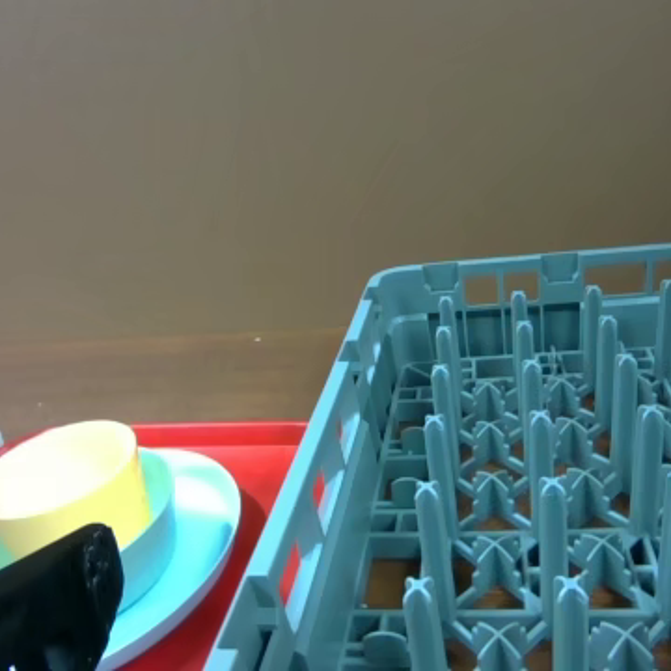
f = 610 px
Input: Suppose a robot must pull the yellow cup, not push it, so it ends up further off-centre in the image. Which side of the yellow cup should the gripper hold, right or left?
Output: Left.
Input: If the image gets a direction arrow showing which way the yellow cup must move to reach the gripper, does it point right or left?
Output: Right.
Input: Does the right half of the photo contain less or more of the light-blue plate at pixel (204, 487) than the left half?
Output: Less.
